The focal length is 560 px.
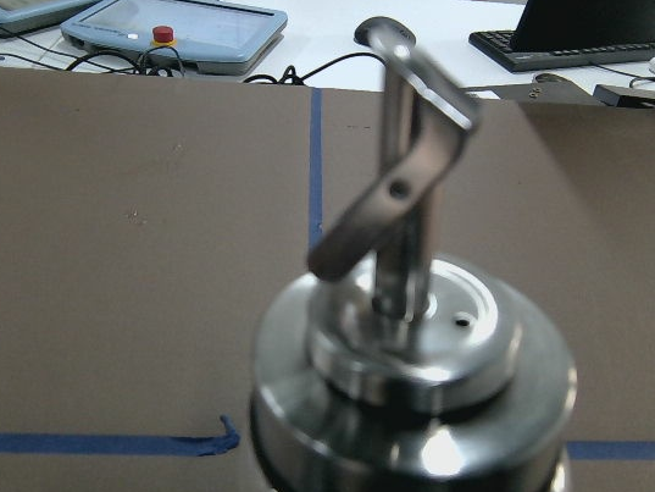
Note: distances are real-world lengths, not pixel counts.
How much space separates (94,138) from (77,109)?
5.6cm

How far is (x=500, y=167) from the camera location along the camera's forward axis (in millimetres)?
491

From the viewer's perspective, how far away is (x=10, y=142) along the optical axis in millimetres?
458

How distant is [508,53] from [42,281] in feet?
2.719

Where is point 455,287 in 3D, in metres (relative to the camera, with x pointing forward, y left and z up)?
(0.170, -0.039, -0.012)

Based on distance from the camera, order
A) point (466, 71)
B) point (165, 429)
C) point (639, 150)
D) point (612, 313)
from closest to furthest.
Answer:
point (165, 429) → point (612, 313) → point (639, 150) → point (466, 71)

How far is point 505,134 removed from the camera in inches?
21.08

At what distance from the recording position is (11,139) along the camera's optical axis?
1.513 ft

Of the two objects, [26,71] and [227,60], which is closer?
[26,71]

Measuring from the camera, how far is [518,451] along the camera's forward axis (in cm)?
14.4

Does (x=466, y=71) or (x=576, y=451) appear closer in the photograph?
(x=576, y=451)

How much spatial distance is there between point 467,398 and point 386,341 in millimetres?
26

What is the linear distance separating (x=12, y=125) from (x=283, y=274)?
287 millimetres

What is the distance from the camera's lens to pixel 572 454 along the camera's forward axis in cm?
28.7

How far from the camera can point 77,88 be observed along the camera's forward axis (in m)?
0.535

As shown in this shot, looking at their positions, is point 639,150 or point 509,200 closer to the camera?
point 509,200

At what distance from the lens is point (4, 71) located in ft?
1.802

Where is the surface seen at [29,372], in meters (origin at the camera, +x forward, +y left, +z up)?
(0.298, 0.155, -0.066)

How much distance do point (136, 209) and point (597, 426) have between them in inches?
12.77

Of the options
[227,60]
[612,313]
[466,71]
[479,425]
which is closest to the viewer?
[479,425]

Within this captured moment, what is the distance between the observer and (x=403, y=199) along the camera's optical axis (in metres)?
0.145

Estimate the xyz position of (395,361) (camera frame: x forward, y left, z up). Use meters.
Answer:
(0.147, -0.018, -0.030)

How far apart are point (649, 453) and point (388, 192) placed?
9.55 inches
